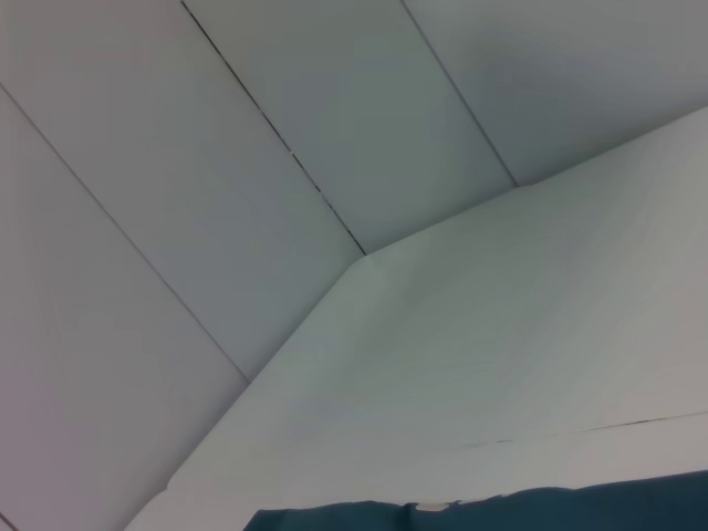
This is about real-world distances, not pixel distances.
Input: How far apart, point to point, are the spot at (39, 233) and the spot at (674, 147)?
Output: 833 mm
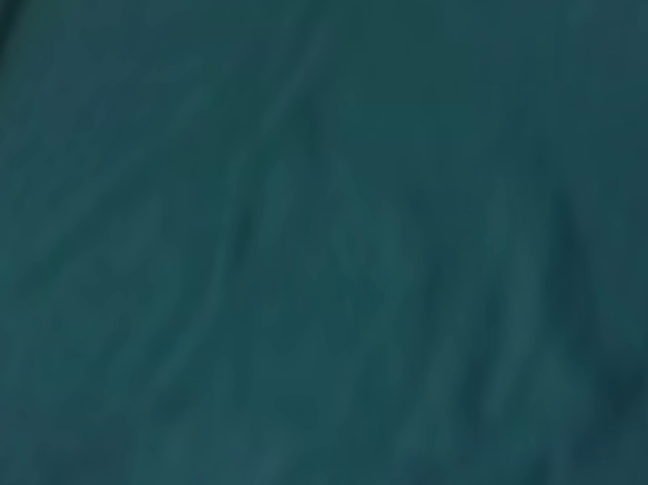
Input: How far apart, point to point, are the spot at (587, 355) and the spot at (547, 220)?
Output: 48 mm
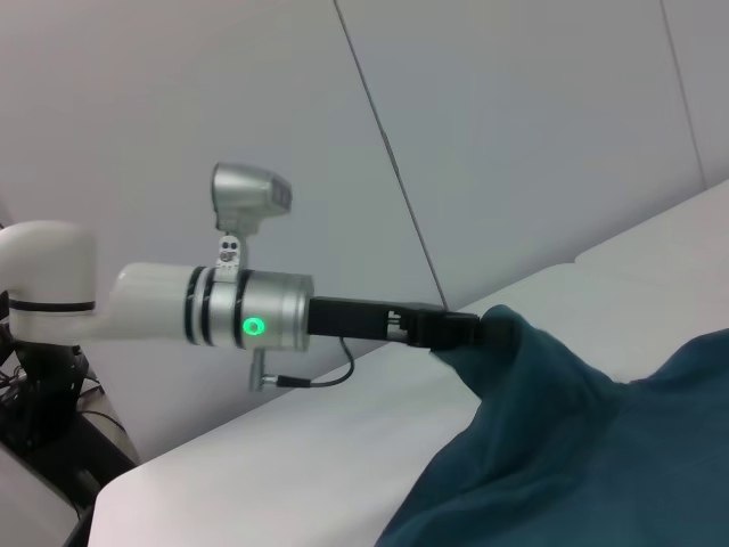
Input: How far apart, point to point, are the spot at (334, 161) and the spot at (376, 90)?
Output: 89 mm
